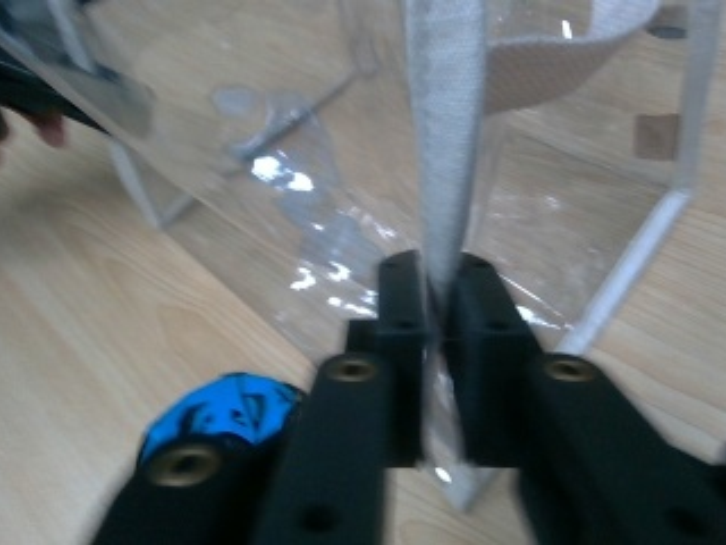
Find the distance between point 76,475 and the camera. In millimetres, please.
228
Now find how far point 76,475 is from the car seen at 218,414. In millimetres, please.
80
what depth is point 572,393 at
In millimetres, please.
68
Give me the difference in range between point 23,121 and the car seen at 218,414, the first being farther. In millimetres, please.
220
What's the z-distance of point 452,196 from the camera in millimetres?
93
Tell me by how much point 180,196 is farther from the camera than point 103,76. In millimetres, please.
92
Find the distance between point 216,294 and the camera. In millimetres, please.
277
